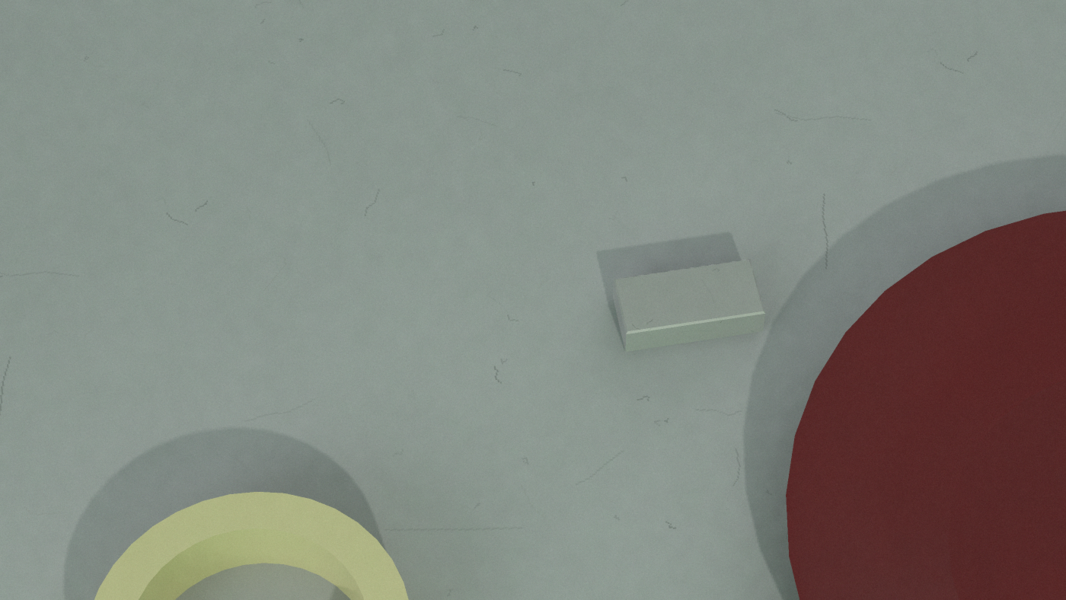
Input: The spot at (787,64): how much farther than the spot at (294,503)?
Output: The spot at (787,64) sits 13.4cm further back.
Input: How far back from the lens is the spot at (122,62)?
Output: Roughly 85.5cm.
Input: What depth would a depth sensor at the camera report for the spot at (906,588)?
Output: 71.2cm from the camera.
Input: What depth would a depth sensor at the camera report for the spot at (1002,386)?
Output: Roughly 75.9cm from the viewpoint.
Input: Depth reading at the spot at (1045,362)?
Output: Approximately 76.4cm.
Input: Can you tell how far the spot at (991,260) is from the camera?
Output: About 77.1cm from the camera.
